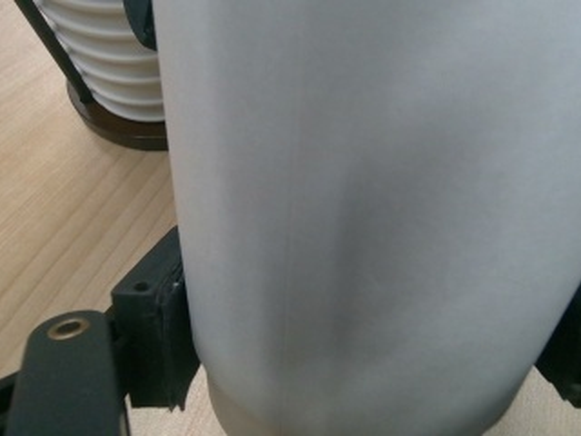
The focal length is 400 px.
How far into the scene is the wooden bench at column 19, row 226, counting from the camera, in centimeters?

19.8cm

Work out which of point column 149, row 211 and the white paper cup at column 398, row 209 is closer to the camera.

the white paper cup at column 398, row 209

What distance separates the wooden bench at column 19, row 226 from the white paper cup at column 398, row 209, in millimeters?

210mm

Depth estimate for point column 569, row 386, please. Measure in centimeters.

7.2cm

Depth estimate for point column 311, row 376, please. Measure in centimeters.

6.2cm

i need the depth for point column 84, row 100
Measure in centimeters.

22.1cm

